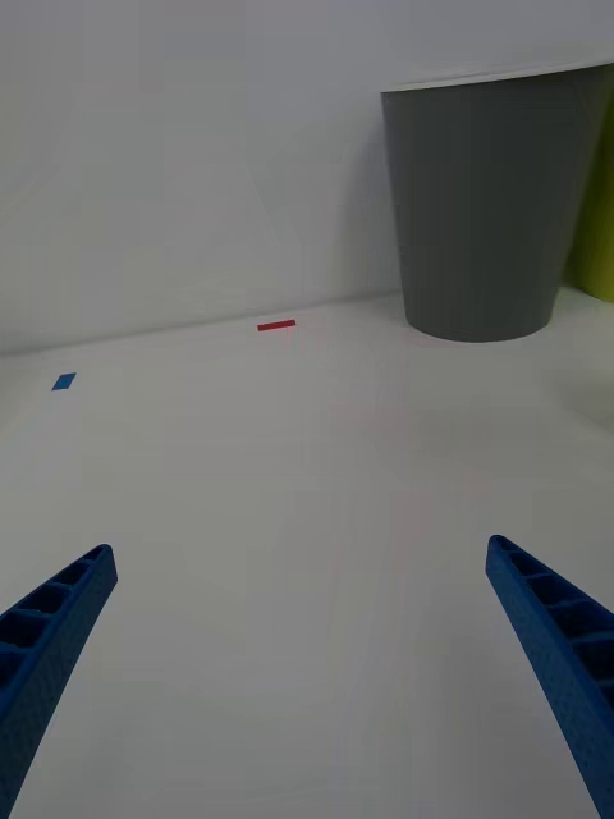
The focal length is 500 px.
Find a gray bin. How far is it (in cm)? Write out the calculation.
Pixel: (486, 206)
Edge pixels: (496, 81), (524, 334)
Apparent size = √((524 − 496)² + (334 − 81)²) = 255 px
Real size ≈ 22.8 cm
Depth = focal length × real size / apparent size = 500 × 22.8 / 255 = 44.7 cm
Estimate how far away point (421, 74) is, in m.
0.513
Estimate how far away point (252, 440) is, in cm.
40.5
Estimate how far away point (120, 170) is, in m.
0.527
